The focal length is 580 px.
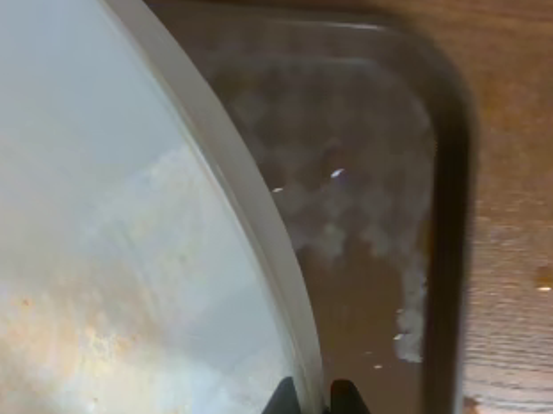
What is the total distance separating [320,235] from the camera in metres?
0.239

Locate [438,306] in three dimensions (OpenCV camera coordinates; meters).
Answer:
(0.069, 0.042, 0.243)

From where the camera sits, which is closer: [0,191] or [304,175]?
[0,191]

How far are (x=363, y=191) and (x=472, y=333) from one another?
7.8 centimetres

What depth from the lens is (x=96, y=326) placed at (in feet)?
0.386

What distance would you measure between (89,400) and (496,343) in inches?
7.16

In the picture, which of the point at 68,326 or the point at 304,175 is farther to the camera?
the point at 304,175

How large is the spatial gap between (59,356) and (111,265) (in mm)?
29

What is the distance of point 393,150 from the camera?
238mm

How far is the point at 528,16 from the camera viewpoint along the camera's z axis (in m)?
0.238

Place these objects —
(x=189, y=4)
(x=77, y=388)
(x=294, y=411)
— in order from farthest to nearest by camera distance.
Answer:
1. (x=189, y=4)
2. (x=77, y=388)
3. (x=294, y=411)

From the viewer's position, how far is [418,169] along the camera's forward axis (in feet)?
0.783

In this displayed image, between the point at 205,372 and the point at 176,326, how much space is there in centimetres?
1.1

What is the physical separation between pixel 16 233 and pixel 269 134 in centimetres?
13.3

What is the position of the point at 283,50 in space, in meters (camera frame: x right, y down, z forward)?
(0.003, -0.063, 0.233)

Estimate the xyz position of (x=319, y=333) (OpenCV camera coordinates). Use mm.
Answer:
(18, 53, 242)

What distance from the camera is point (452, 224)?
24.1cm

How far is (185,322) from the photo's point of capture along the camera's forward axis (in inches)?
4.24

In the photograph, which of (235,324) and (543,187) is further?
(543,187)

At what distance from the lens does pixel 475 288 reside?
244mm

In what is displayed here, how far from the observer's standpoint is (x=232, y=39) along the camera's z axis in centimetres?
23.1

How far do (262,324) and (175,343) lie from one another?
22mm

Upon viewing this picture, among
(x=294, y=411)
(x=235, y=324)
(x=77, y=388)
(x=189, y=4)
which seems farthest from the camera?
(x=189, y=4)
